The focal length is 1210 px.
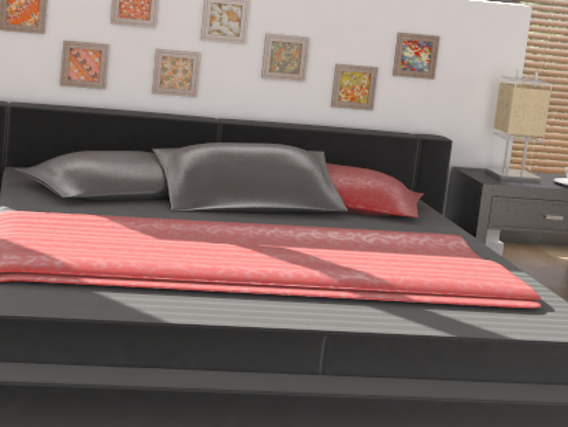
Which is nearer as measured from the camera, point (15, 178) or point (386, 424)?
point (386, 424)

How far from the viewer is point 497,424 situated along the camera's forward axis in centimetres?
335

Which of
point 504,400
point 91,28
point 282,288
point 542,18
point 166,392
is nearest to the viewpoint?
point 166,392

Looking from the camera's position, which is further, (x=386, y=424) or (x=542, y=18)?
(x=542, y=18)

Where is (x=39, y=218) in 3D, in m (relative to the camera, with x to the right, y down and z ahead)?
(-0.84, 0.02, 4.15)

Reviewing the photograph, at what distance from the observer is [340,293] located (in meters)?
3.68

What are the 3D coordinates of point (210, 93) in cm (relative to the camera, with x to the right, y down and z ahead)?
(-34, -54, 547)

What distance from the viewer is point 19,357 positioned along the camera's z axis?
3.20 m

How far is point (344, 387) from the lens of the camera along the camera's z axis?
3.30 m

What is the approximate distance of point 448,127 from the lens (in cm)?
574

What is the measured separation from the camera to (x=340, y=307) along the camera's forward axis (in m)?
3.61

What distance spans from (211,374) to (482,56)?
9.53 feet

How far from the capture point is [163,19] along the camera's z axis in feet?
17.6

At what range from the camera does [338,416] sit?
3.25m

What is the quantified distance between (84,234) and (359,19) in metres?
2.06

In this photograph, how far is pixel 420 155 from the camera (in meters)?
5.54

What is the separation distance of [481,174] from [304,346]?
2.46 m

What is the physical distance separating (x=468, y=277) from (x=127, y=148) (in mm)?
1901

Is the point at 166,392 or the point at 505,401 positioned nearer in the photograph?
the point at 166,392

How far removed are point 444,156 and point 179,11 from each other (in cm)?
137

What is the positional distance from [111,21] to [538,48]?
7.08ft

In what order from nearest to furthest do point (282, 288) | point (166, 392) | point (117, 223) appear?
point (166, 392) → point (282, 288) → point (117, 223)

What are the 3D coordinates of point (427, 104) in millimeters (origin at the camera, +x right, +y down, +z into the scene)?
(671, -510, 5688)
